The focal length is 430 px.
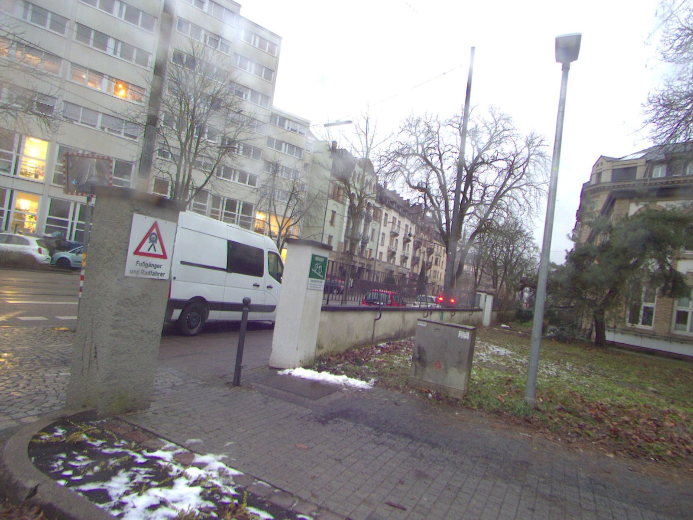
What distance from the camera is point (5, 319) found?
26.8 ft

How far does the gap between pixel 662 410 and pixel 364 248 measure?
213ft

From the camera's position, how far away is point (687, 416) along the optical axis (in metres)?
6.26

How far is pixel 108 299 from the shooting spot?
3552 mm

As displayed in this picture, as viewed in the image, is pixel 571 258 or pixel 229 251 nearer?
pixel 229 251

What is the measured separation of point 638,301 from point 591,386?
849 cm

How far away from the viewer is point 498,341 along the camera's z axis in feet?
47.8

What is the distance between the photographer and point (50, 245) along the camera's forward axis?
84.2 ft

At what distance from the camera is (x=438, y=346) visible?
19.5ft

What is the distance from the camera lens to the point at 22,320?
828 cm

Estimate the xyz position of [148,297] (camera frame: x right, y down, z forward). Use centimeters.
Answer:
(-178, 32, 383)

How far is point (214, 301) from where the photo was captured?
29.8 feet

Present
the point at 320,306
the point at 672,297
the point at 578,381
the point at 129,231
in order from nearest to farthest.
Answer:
the point at 129,231
the point at 320,306
the point at 578,381
the point at 672,297

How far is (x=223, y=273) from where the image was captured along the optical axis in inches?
367

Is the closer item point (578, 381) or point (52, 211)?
point (578, 381)

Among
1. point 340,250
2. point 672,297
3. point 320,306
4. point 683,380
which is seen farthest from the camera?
point 340,250

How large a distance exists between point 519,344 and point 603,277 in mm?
3770

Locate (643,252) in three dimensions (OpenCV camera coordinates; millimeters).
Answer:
(10277, -243, 14767)

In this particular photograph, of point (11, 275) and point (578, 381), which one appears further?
point (11, 275)

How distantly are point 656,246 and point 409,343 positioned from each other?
34.1 feet

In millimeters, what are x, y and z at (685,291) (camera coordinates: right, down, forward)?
(13094, 1173, 16443)

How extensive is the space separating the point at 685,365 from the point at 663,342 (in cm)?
398

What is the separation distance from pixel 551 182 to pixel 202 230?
6.50 meters
